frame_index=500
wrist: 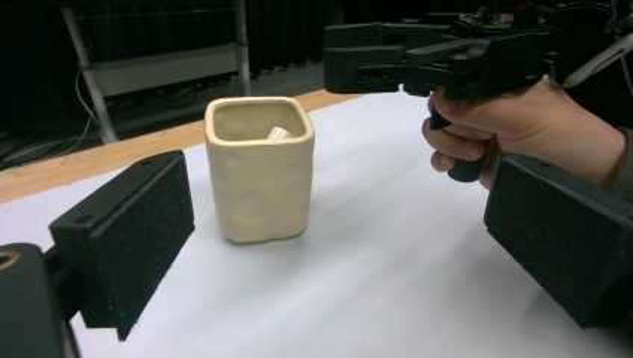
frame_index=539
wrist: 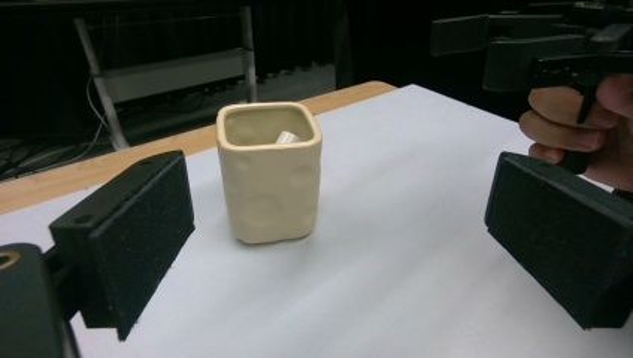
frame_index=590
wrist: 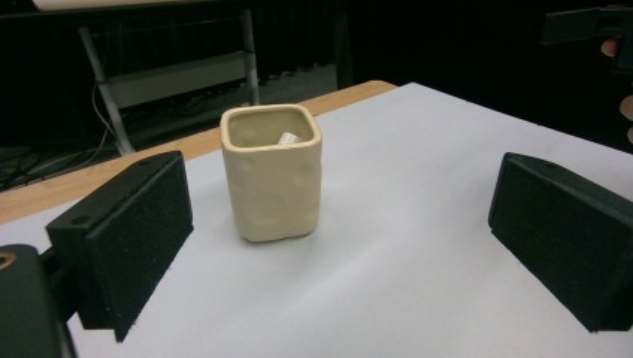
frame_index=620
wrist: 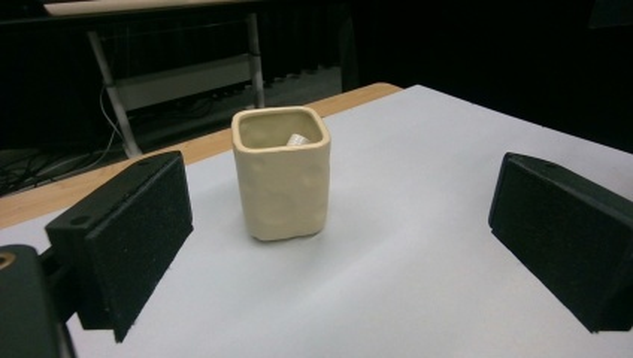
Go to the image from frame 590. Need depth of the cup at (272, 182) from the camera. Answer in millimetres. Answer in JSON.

{"value_mm": 271}

